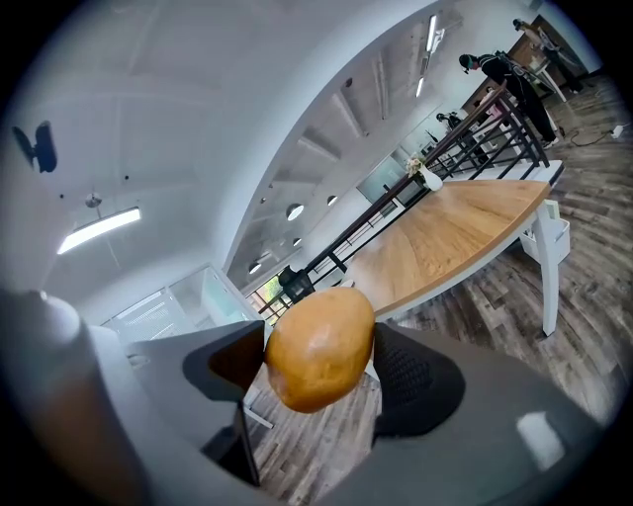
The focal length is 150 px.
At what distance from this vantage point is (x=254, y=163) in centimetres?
162.7

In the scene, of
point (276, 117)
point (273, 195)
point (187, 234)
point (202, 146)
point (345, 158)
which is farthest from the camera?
point (345, 158)

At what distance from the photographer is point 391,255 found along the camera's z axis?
711mm

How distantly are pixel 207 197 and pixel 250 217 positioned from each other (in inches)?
43.18

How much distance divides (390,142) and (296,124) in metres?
5.285

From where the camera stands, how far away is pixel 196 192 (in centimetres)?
229.5

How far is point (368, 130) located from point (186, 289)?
24.942 ft

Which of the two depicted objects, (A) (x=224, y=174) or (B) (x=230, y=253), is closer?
(A) (x=224, y=174)

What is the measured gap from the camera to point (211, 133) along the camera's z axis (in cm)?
166.5

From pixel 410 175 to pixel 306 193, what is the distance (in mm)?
5694

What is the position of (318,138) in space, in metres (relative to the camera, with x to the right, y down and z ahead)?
(0.037, -3.463, 3.974)

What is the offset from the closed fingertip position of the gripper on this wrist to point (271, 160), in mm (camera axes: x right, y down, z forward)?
(-519, -1081, 1400)

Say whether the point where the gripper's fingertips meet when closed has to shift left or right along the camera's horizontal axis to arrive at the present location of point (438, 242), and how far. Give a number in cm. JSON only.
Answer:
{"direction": "right", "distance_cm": 43.6}

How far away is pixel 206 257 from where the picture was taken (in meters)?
2.705

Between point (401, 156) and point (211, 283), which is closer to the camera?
point (211, 283)

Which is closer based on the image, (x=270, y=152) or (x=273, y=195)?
(x=270, y=152)

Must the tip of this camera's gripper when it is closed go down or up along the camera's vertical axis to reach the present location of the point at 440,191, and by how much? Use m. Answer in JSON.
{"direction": "up", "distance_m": 0.451}

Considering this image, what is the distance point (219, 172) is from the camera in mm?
1965

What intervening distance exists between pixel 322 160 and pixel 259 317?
5.469 metres

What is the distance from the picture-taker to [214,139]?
1.722 meters

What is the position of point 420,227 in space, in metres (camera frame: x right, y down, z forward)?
(0.521, -0.116, 0.663)

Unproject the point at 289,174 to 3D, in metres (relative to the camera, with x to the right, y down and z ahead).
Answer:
(-0.927, -2.492, 4.502)

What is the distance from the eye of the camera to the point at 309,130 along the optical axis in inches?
134.36

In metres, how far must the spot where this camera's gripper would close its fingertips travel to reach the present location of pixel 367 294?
0.539

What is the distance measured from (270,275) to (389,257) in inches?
247.06

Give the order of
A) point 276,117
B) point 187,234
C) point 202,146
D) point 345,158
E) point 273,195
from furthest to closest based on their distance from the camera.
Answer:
1. point 345,158
2. point 273,195
3. point 187,234
4. point 202,146
5. point 276,117

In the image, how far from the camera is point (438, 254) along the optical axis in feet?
1.313
